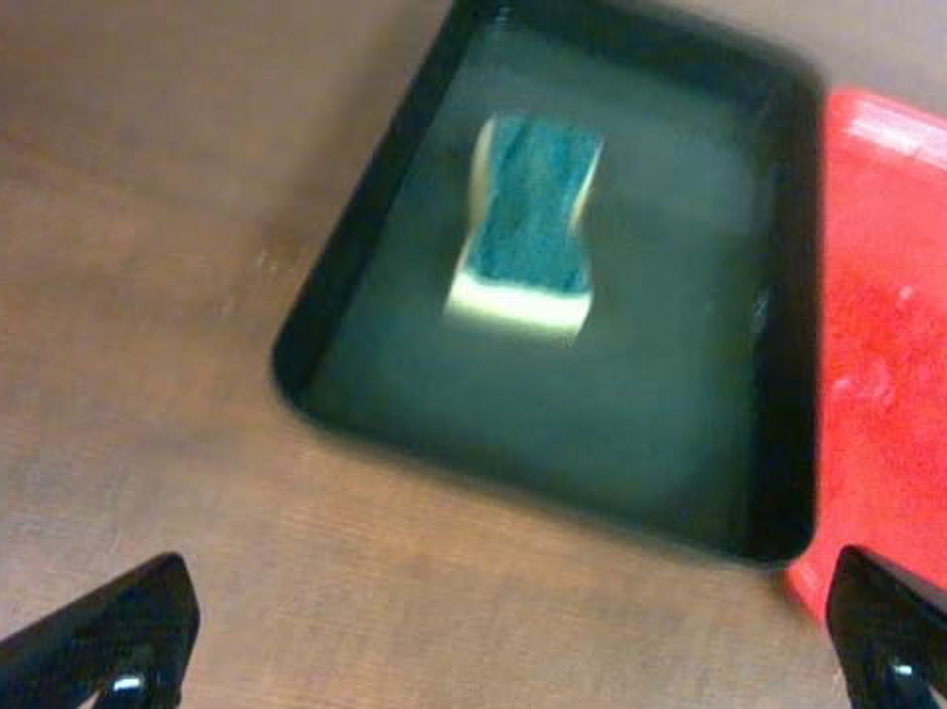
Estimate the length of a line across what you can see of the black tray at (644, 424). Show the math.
True span: about 18.8 cm
Opposite edges: (364, 176), (817, 323)
Span in the image = sqrt((817 - 364)^2 + (323 - 176)^2) = 476 px
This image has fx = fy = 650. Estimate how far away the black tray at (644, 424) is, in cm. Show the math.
Depth = focal length * true span / span in the image = 650 * 18.8 / 476 = 25.7 cm
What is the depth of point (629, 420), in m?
0.259
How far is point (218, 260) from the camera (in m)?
0.257
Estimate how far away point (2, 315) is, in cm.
23.0
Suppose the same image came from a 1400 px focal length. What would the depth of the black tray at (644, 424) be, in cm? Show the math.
Depth = focal length * true span / span in the image = 1400 * 18.8 / 476 = 55.3 cm
